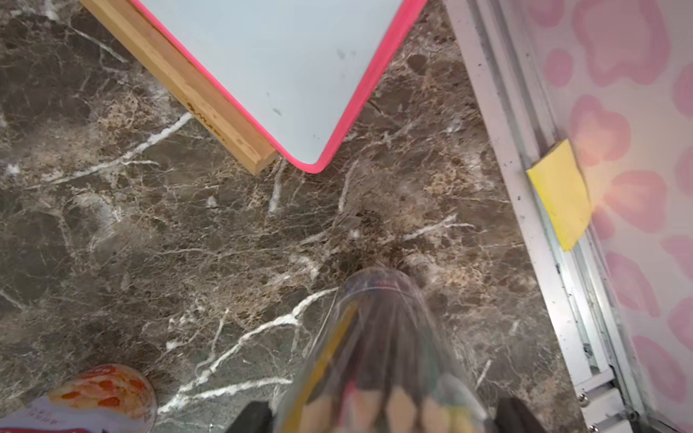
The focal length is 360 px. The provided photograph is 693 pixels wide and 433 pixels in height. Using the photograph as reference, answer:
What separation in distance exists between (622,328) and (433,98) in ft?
0.920

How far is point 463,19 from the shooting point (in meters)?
0.307

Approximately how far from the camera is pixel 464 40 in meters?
0.305

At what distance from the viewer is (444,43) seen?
0.292 meters

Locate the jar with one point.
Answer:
(376, 341)

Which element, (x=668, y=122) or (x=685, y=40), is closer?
(x=685, y=40)

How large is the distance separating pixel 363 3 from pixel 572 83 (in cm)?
27.6

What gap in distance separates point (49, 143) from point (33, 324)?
12.4 cm

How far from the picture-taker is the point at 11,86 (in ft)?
0.931

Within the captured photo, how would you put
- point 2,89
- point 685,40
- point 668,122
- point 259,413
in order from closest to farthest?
1. point 259,413
2. point 685,40
3. point 668,122
4. point 2,89

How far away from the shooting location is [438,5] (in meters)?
0.293

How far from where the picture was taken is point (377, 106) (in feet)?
0.956

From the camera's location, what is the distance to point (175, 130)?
28.7 centimetres

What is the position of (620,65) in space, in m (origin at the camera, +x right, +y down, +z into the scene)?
(0.213, -0.109, 0.263)

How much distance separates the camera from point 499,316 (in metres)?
0.294

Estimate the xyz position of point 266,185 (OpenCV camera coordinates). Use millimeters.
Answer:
(-61, -23, 289)

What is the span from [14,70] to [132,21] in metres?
0.125
